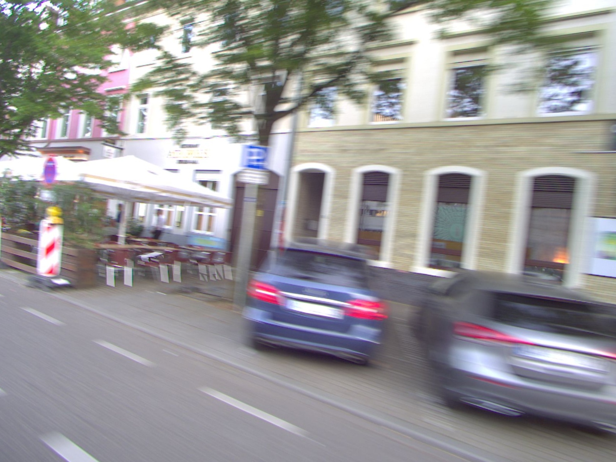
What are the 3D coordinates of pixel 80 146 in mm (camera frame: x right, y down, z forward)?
(-11572, -4129, 19635)

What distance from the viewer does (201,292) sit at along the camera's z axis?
8.40 metres

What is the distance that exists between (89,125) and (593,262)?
73.2 feet

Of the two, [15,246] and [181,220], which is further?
[181,220]

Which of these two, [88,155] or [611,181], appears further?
[88,155]

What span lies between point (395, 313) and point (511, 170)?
4.34 metres

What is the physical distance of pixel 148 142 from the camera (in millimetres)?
16688

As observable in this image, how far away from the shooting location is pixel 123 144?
17.7 m

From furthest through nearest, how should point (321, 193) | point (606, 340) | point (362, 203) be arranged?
point (321, 193), point (362, 203), point (606, 340)

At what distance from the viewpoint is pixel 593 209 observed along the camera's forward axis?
8.23m

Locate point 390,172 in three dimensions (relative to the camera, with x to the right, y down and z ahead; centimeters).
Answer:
(233, -159, 1076)

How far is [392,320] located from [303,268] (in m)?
4.21

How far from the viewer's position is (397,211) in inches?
415

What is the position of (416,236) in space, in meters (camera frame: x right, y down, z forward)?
(2.94, 0.14, 10.23)

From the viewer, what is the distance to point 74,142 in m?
20.0

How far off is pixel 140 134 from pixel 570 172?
1641cm

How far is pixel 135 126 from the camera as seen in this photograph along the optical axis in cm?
1764

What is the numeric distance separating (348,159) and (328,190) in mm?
1076

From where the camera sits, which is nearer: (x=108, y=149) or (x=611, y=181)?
(x=611, y=181)

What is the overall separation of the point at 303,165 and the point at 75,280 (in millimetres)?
7226

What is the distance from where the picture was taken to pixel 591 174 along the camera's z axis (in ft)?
27.3

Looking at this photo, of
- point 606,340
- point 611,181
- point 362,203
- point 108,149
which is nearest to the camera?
point 606,340

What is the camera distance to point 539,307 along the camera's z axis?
12.0 feet
